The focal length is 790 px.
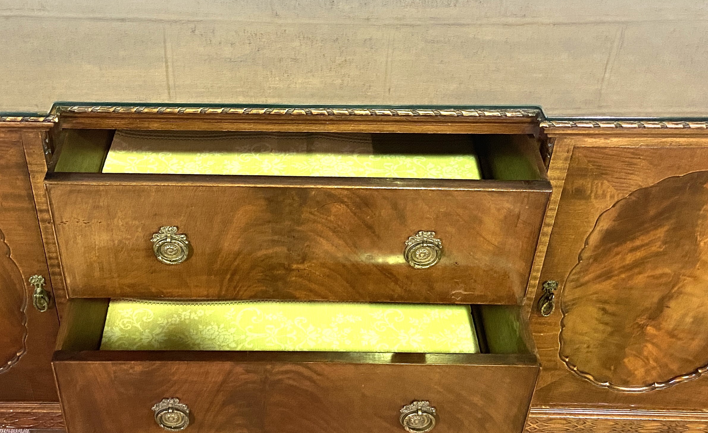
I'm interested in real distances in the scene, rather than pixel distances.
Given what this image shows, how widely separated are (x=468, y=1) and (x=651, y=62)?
209mm

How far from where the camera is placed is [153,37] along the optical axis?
780 mm

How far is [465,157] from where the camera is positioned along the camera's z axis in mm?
882

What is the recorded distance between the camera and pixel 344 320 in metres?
0.95

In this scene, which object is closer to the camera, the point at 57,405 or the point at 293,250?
the point at 293,250

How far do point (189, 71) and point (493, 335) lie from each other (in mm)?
460

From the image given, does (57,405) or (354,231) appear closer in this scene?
(354,231)

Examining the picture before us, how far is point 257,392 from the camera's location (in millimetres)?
816

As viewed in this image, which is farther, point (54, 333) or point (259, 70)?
point (54, 333)

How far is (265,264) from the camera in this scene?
79 cm

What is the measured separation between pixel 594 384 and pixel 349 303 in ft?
1.03

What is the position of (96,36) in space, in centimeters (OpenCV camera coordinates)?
(-26, -18, 78)

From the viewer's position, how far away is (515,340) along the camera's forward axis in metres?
0.85

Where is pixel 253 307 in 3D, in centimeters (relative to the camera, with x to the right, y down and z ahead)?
(-12, 11, 95)

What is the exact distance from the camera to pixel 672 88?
76 cm

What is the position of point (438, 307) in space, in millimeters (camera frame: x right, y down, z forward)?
(101, 110, 973)

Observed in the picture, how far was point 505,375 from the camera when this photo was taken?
2.63 ft

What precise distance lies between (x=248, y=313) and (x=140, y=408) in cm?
18

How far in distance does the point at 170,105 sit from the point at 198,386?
0.97ft

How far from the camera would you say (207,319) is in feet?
3.06

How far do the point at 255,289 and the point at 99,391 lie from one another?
188 mm
